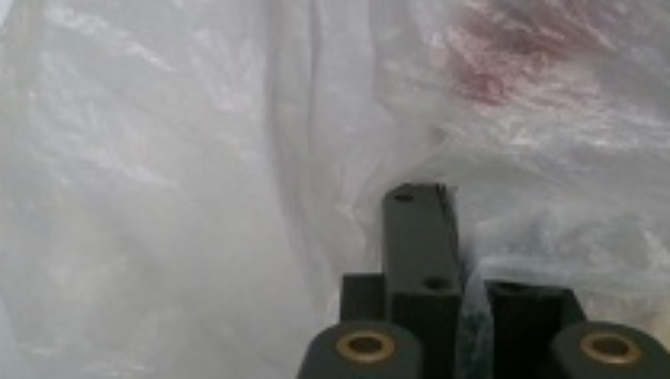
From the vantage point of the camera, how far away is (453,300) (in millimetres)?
81

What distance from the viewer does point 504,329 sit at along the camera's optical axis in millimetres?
83

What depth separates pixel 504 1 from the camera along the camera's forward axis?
5.29 inches

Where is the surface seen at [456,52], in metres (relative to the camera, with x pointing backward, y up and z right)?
(-0.130, 0.025, 0.023)

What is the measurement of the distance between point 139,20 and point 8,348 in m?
0.089

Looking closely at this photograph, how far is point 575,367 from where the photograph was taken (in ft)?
0.225

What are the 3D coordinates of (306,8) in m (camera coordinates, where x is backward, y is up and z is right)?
(-0.136, 0.035, -0.005)

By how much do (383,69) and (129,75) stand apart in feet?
0.165

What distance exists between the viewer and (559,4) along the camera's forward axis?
13.3 centimetres

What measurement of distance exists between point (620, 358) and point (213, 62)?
96mm

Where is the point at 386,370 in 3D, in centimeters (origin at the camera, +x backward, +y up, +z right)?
(-6.9, -1.8, 0.5)

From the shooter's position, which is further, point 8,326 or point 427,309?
point 8,326

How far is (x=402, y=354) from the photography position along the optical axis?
0.235 ft

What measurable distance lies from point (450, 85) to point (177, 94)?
53mm

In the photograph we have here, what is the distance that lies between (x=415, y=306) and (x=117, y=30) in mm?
91

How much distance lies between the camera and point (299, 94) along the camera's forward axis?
0.132 m

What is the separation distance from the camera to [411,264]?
88mm

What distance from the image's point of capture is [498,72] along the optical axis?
0.127 metres
